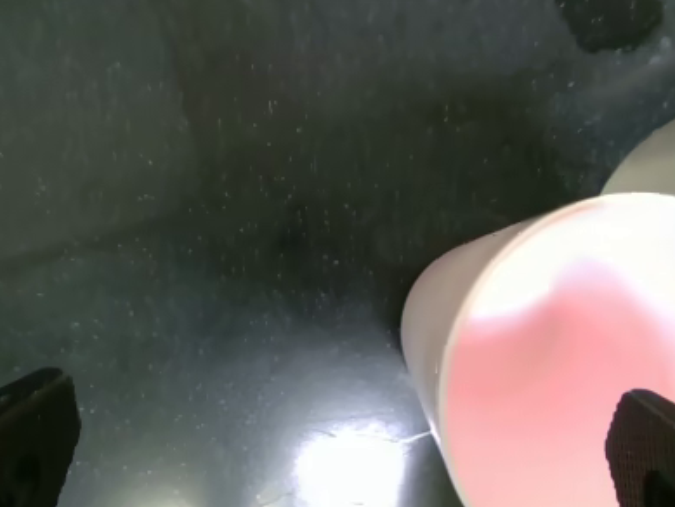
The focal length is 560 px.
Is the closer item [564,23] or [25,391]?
[25,391]

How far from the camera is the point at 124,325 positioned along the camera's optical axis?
182 mm

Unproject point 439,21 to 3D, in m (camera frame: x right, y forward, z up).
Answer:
(0.036, 0.200, 0.083)

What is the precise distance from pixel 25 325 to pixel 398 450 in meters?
0.130

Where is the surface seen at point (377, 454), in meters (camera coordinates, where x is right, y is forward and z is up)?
(0.013, 0.193, -0.068)

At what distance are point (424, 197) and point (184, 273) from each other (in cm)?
8.6

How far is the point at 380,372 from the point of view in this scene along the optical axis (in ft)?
0.634

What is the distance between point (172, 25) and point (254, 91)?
0.116 feet

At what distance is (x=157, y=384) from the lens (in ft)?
0.602

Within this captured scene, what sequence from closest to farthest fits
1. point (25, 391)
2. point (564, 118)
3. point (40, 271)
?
point (25, 391)
point (40, 271)
point (564, 118)

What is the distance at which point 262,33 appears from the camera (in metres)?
0.191

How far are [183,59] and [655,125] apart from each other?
17.2 centimetres

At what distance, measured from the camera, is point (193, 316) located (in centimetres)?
18.5

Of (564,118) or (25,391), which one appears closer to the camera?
(25,391)

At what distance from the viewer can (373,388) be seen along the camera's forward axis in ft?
0.633

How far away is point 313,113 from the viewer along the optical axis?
0.630 ft

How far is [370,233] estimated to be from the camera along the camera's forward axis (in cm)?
19.4

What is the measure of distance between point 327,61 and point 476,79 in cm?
5.4

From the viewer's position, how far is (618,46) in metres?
0.209

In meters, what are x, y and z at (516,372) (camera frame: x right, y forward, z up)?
(0.059, 0.189, -0.039)

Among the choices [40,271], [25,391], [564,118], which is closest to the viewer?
[25,391]

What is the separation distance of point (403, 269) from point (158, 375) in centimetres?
8.9
